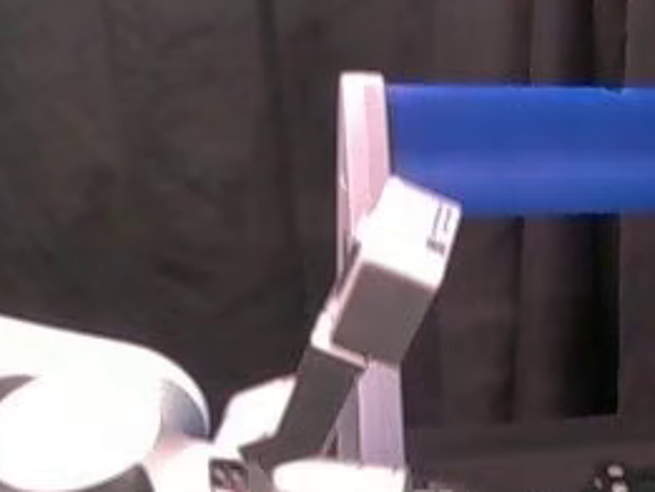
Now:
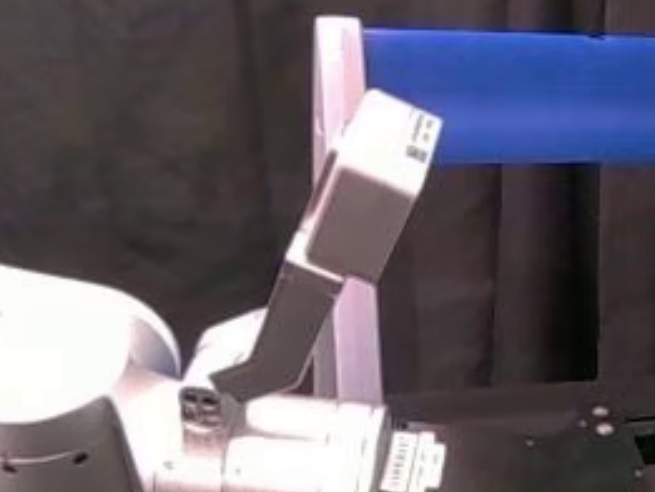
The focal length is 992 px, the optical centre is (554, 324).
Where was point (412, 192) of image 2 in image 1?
[433, 283]
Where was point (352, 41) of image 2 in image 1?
[375, 99]
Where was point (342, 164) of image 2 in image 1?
[365, 257]
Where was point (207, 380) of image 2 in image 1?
[235, 451]
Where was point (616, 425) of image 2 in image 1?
[630, 485]
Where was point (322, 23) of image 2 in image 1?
[346, 81]
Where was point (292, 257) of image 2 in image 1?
[317, 341]
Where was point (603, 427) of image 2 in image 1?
[618, 488]
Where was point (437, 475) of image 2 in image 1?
out of view
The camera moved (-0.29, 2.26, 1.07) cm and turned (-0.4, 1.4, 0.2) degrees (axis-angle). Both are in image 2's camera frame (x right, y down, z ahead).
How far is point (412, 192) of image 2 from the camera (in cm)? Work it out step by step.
Same point in image 1: (433, 283)
Lens distortion: small
Without the rotation = (433, 283) rotated by (0.4, -1.4, -0.2) degrees = (408, 276)
Shift in y = 276 - 192 = 84 px
Pixels from centre = 276 - 324 = -48 px
Depth = (focal length * move down - pixels from centre * move ahead) / shift = (992 * 2.26 - (-48) * 1.07) / 84 = (2241.92 - (-51.36)) / 84 = 2293.28 / 84 = 27.3 cm
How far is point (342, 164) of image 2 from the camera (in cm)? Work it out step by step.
Same point in image 1: (365, 257)
Lens distortion: small
Without the rotation = (365, 257) rotated by (0.4, -1.4, -0.2) degrees = (339, 250)
Shift in y = 250 - 164 = 86 px
Pixels from centre = 250 - 324 = -74 px
Depth = (focal length * move down - pixels from centre * move ahead) / shift = (992 * 2.26 - (-74) * 1.07) / 86 = (2241.92 - (-79.18)) / 86 = 2321.1 / 86 = 27.0 cm
